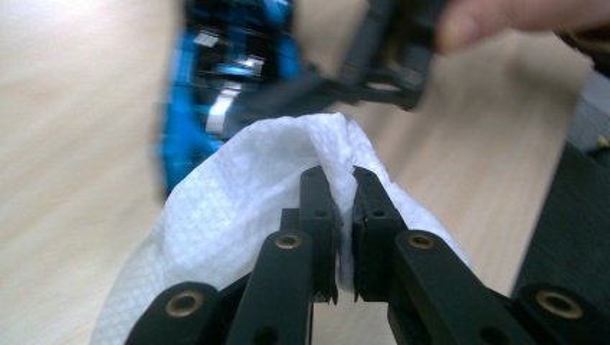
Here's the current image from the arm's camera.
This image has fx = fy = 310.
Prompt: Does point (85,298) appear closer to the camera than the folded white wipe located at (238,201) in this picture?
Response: No.

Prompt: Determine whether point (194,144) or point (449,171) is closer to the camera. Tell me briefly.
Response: Of point (194,144) and point (449,171), nearest the camera position is point (194,144).

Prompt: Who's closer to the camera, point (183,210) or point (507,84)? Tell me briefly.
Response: Of the two, point (183,210) and point (507,84), the one nearest the camera is point (183,210).

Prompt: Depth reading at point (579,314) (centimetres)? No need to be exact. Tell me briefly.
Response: The distance from the camera to point (579,314) is 5 cm.

